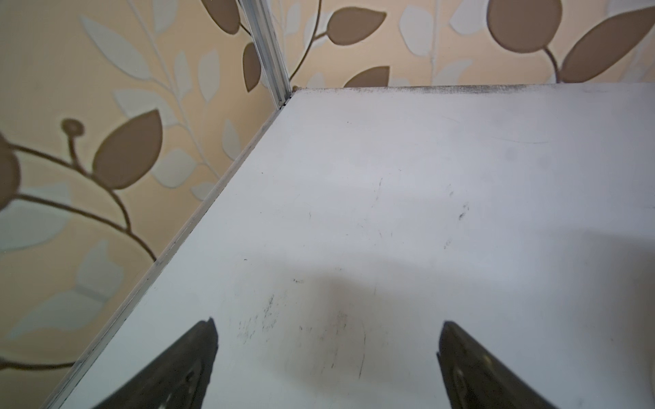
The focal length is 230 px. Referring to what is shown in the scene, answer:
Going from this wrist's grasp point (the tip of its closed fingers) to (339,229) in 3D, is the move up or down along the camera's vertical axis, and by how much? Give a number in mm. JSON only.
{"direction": "up", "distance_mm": 23}

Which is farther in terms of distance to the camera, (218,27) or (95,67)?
(218,27)

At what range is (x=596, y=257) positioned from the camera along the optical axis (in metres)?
0.195

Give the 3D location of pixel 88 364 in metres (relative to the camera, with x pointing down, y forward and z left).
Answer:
(0.155, 0.235, 0.245)

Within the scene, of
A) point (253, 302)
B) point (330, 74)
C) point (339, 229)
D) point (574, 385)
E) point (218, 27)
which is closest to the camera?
point (574, 385)

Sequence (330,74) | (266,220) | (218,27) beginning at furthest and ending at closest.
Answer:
(330,74) > (218,27) > (266,220)

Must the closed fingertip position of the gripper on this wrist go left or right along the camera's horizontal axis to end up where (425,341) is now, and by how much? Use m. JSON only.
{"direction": "right", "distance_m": 0.078}

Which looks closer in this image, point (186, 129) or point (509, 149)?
point (509, 149)

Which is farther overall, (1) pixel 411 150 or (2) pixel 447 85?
(2) pixel 447 85

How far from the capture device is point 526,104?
33.7 cm

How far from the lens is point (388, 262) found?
0.225m

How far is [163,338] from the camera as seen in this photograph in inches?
8.59

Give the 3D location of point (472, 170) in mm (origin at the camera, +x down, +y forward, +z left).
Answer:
(-38, 277, -177)

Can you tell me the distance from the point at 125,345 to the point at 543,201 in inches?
17.30

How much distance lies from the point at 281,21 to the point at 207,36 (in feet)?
0.579

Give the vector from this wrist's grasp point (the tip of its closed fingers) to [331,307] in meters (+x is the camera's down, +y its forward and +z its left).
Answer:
(0.038, 0.114, -0.004)

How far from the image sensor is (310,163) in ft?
1.119

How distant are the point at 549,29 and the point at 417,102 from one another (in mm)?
194

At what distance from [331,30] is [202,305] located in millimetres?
467

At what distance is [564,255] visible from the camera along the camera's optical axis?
0.658ft

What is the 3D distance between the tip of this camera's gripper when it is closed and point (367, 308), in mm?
119

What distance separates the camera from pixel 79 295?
0.796 ft

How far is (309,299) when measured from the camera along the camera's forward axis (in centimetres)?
21.6

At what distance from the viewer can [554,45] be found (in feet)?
1.121

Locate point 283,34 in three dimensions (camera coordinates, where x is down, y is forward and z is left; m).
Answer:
(-0.320, 0.462, 0.087)

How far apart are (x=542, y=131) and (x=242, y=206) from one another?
406 mm

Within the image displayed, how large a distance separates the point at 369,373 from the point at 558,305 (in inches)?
6.17
